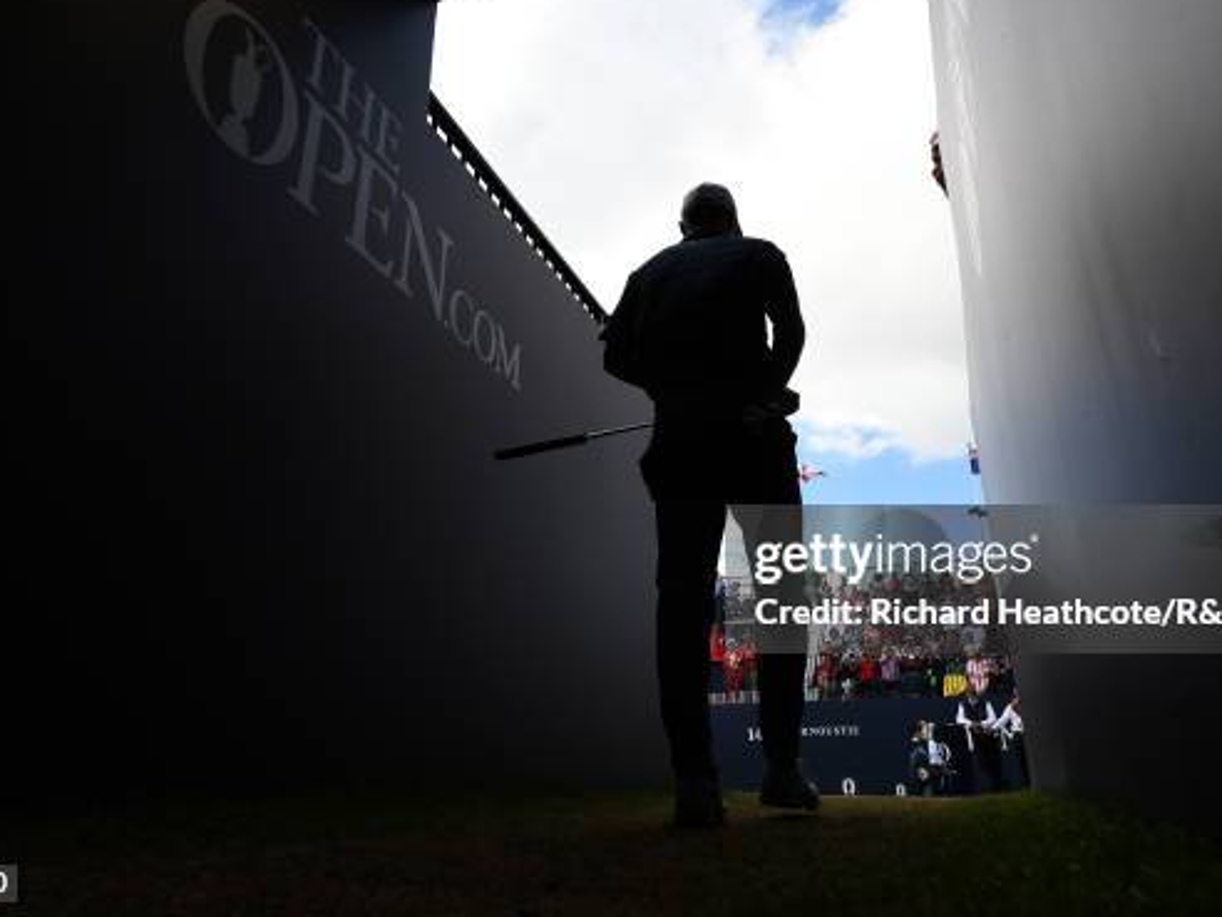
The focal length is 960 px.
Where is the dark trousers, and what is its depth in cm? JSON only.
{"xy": [694, 567], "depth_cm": 265.2}
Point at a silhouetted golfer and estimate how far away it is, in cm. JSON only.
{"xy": [714, 468], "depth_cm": 269.6}
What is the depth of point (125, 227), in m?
3.48
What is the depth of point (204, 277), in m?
3.83
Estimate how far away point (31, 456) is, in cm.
305.7
